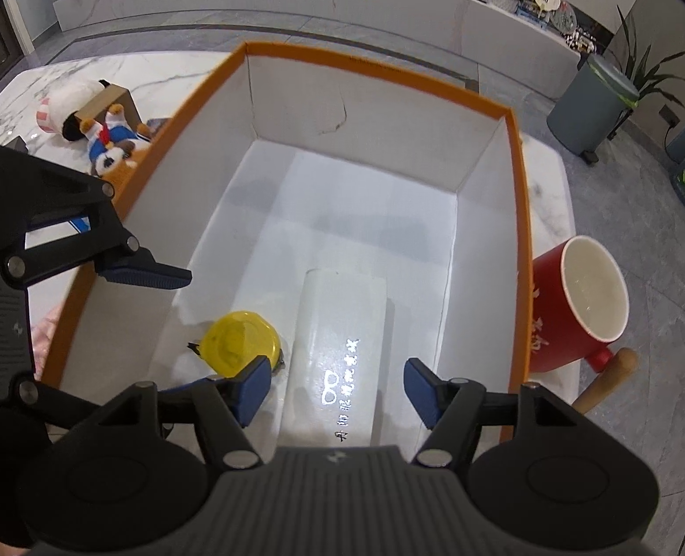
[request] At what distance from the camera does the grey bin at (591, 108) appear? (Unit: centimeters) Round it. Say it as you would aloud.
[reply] Eighty-two centimetres.
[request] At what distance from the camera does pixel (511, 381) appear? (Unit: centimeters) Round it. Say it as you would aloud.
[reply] Thirteen centimetres.
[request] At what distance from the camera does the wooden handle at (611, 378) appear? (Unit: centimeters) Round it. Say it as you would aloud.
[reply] Seventeen centimetres.
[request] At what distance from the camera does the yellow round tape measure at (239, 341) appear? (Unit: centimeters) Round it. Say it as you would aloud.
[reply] Twenty-one centimetres.
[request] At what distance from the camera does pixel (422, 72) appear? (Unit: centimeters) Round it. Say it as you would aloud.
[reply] One hundred six centimetres.
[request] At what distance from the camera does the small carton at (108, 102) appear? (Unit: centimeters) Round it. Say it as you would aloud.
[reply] Twenty-four centimetres.
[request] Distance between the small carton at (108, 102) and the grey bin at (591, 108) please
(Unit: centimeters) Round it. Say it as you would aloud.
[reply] One hundred thirty-seven centimetres.
